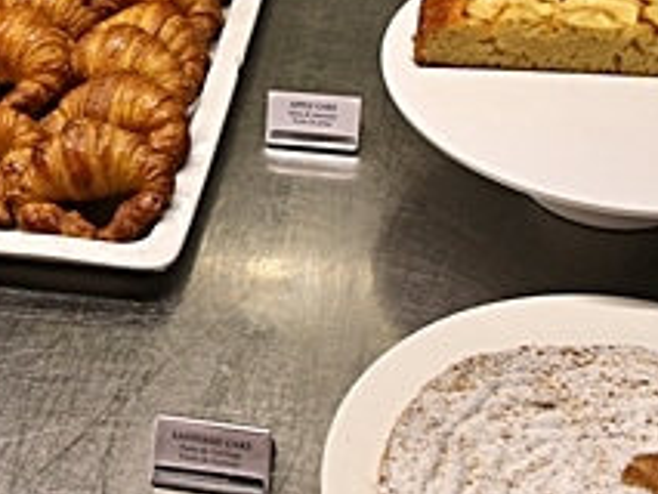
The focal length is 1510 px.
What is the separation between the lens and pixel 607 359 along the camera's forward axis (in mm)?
1229

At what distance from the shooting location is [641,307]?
1321mm

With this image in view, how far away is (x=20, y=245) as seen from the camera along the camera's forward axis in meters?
1.34

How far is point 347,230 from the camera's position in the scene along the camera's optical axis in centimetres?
146

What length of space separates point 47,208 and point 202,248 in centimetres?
16

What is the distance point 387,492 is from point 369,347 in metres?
0.24

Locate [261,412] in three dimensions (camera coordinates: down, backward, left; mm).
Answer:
(136, -1269, 57)

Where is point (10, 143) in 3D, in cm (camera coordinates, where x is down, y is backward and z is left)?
(-10, -142, 30)

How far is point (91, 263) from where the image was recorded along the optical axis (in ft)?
4.40

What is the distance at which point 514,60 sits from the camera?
4.68ft

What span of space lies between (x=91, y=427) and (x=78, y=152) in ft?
0.86

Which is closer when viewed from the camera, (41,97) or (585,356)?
(585,356)

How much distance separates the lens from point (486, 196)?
1.52 m

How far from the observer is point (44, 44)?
151 centimetres

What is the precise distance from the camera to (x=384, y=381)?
4.02 feet

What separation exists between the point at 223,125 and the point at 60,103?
17cm

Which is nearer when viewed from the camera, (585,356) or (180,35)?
(585,356)

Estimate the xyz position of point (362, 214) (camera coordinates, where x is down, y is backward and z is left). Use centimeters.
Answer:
(-3, -148, -3)

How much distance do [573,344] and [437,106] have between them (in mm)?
239

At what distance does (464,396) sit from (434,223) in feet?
1.07

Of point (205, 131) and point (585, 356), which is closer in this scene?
point (585, 356)
